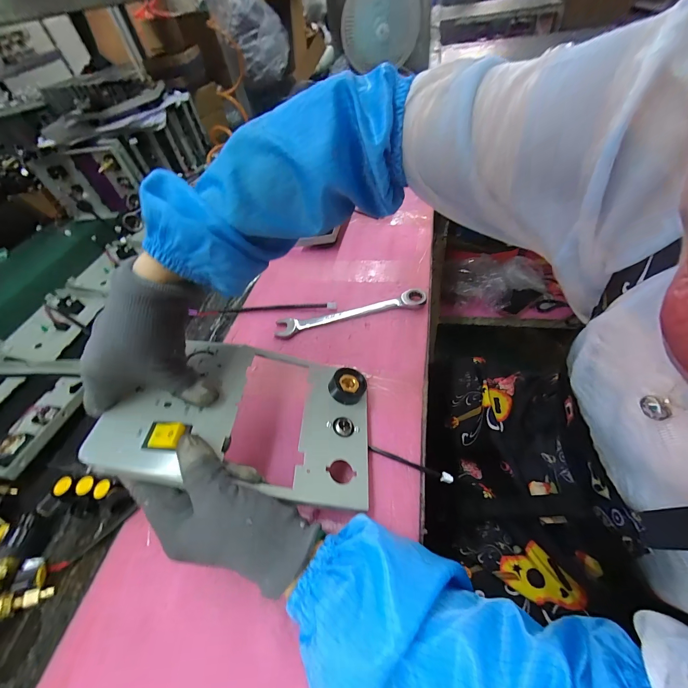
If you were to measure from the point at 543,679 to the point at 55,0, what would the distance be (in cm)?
104.5

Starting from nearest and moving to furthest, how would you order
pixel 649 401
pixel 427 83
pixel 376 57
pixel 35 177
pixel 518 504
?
pixel 649 401 < pixel 427 83 < pixel 518 504 < pixel 35 177 < pixel 376 57

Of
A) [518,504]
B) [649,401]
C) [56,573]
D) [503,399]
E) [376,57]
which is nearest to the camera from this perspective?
[649,401]

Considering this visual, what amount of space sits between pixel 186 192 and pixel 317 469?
24.1 cm

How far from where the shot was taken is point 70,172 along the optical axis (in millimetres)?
692

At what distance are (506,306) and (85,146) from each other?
108.8 cm

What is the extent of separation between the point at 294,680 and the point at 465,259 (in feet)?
3.18

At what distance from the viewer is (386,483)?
0.30 metres

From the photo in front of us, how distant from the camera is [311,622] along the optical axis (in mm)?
203

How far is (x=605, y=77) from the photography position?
170 mm

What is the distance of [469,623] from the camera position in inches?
7.69

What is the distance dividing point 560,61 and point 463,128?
0.191ft

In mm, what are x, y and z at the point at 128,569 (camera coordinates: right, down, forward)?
(-199, 208, 291)

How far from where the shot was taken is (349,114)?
0.754 feet

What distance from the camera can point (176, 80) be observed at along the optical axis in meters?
0.83

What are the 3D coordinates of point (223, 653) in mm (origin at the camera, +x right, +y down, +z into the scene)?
(-95, 245, 251)

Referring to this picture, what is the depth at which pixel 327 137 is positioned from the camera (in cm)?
22.3

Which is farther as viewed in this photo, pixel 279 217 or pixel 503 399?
pixel 503 399

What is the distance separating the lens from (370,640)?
0.18 metres

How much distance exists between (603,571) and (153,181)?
0.54m

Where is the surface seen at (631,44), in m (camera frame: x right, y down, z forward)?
(0.151, -0.157, 0.166)

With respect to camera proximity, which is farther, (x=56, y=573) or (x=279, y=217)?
(x=56, y=573)

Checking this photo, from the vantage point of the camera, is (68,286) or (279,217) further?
(68,286)
